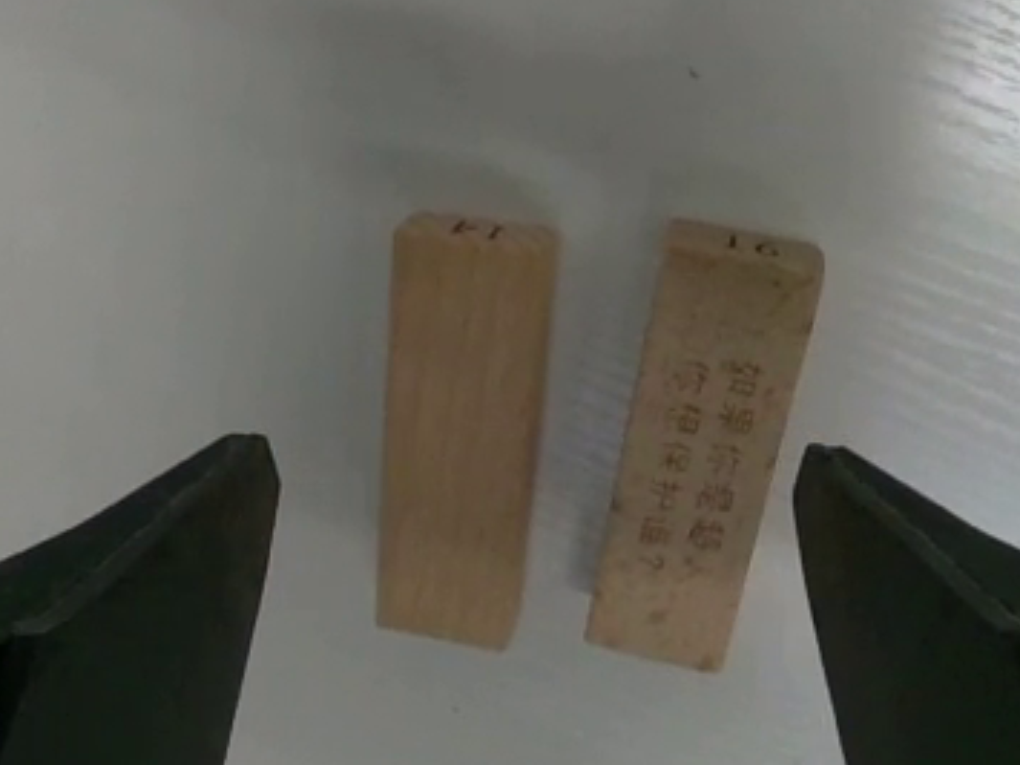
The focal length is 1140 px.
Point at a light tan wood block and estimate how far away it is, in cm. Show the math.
Position in the image: (739, 291)
Endpoints: (629, 431), (773, 460)
Span in the image = √((773 − 629)² + (460 − 431)²) = 147 px
Real span ≈ 2.3 cm
Depth = focal length × real span / span in the image = 1140 × 2.3 / 147 = 17.8 cm
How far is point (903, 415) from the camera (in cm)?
18.8
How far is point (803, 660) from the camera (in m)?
0.207
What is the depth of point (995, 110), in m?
0.170
